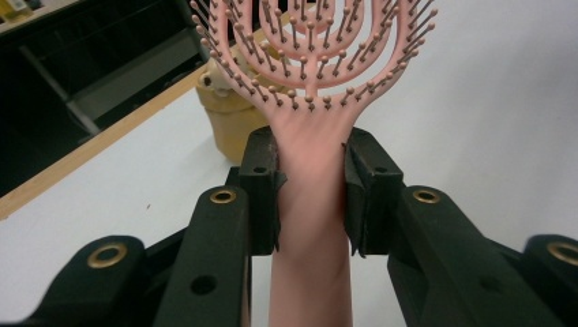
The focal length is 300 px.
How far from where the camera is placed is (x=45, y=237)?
0.874 ft

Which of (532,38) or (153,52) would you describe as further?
(153,52)

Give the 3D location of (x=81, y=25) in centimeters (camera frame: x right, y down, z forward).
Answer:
(-97.5, -65.0, 137.5)

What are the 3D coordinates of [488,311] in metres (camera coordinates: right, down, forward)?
(0.030, 0.022, 0.045)

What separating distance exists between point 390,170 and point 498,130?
0.654 ft

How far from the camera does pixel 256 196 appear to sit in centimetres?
7.8

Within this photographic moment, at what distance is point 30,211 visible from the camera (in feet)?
0.995

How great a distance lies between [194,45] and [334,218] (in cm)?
190.5

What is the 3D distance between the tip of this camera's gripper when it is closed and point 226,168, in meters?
0.172

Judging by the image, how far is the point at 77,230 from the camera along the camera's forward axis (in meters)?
0.263

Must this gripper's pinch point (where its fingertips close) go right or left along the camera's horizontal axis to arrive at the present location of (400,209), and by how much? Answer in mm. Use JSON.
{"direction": "right", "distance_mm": 18}

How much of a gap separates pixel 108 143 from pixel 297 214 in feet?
1.308

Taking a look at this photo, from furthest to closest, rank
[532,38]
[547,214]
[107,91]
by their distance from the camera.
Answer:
[107,91]
[532,38]
[547,214]

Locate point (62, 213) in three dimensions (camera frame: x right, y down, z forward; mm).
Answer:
(-222, 48, 287)

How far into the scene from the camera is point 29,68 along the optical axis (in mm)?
1220

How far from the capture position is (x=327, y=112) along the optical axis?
0.096 metres

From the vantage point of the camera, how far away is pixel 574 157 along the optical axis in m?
0.192

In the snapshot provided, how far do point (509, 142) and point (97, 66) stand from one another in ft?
5.701

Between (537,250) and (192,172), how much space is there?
0.859ft

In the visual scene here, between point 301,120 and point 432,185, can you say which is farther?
point 432,185

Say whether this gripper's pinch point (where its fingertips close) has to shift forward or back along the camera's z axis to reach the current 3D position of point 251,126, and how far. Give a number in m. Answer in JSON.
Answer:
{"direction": "forward", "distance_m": 0.114}

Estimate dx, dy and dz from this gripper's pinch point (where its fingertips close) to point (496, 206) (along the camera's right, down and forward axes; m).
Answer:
(0.118, 0.024, 0.069)

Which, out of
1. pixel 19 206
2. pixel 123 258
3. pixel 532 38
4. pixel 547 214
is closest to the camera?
pixel 123 258

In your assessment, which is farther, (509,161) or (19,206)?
(19,206)

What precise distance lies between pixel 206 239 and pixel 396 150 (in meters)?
0.202

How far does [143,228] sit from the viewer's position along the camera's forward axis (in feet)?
0.799

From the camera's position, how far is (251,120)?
0.223 meters
